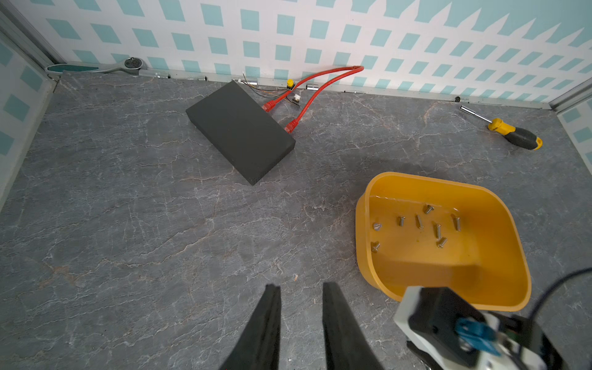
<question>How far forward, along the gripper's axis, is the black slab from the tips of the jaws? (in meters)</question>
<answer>about 0.271 m</answer>
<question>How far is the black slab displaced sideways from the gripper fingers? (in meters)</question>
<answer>left: 0.093 m</answer>
